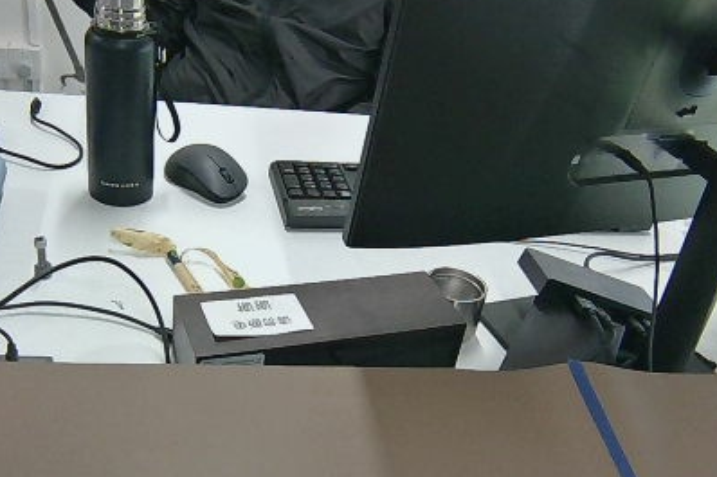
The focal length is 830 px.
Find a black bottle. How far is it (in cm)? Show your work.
Pixel: (117, 42)
Edges: (87, 91), (154, 91)
Apparent size = 154 − 87 = 67 px
True size ≈ 6.6 cm
Distance from the camera = focal length × true size ÷ apparent size = 830 × 6.6 ÷ 67 = 81.8 cm
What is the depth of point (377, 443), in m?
0.502
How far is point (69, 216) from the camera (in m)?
0.871
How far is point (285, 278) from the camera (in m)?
0.827
